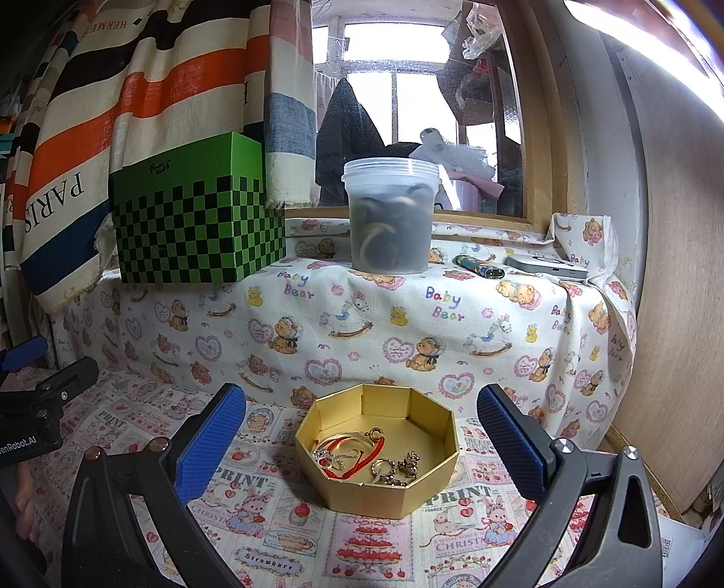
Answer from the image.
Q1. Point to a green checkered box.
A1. [199, 226]

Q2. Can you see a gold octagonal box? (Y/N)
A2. Y.

